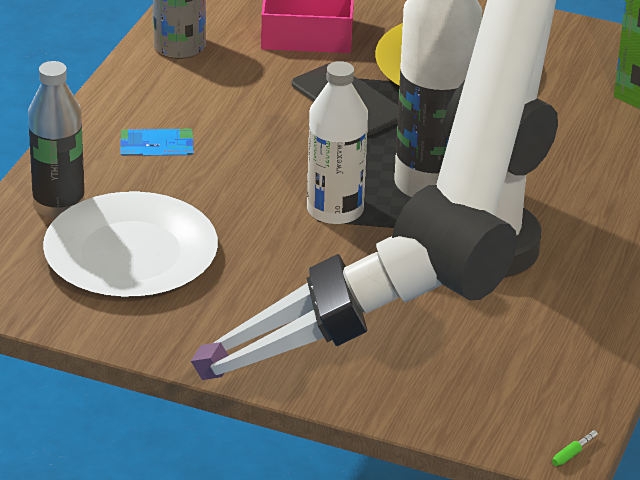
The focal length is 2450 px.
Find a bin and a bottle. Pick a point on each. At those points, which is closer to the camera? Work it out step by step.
Bin: at (307, 25), depth ≈ 307.3 cm
Bottle: at (55, 143), depth ≈ 273.7 cm
Comparison: 273.7 < 307.3
Closer: bottle
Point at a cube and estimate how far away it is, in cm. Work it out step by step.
Pixel: (208, 359)
Opposite edges: (207, 344), (213, 378)
Size in the image = √((213 - 207)² + (378 - 344)²) = 35 px
Physical size ≈ 3.5 cm
Depth = focal length × physical size / size in the image = 2450 × 3.5 / 35 = 245.0 cm
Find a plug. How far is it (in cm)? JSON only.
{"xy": [572, 449], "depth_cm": 248.9}
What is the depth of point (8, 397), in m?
3.528
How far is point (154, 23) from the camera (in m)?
3.063
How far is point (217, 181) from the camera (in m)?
2.866
